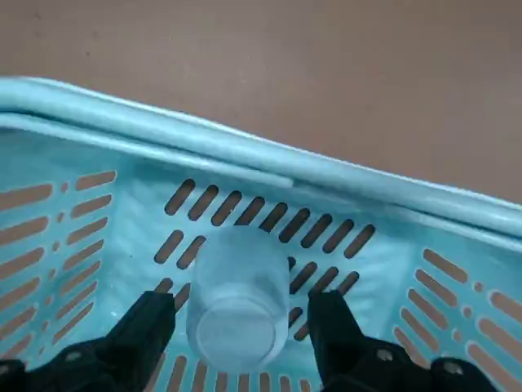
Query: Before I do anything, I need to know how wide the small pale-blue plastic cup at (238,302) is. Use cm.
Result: About 5.9 centimetres, judging by the image.
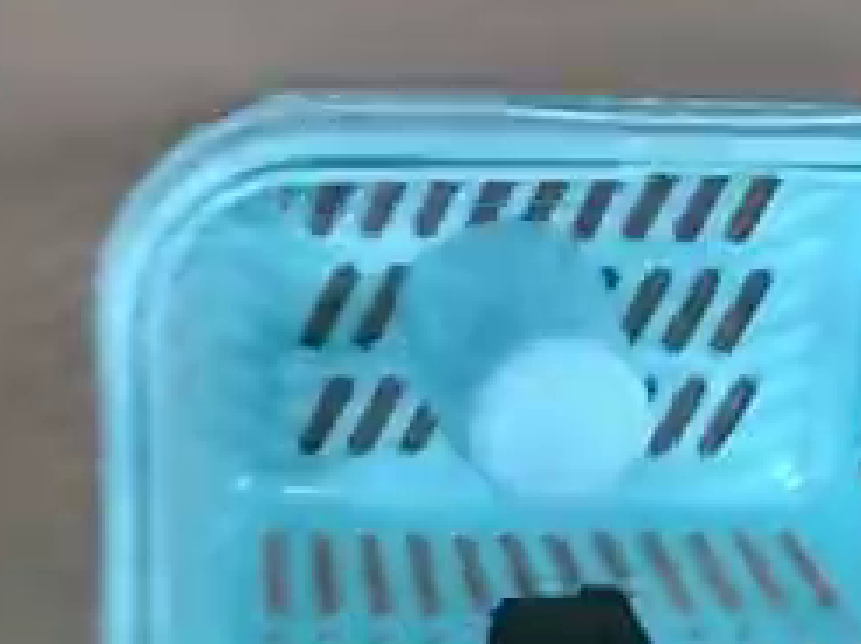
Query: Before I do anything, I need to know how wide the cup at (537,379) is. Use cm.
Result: About 6.2 centimetres, judging by the image.
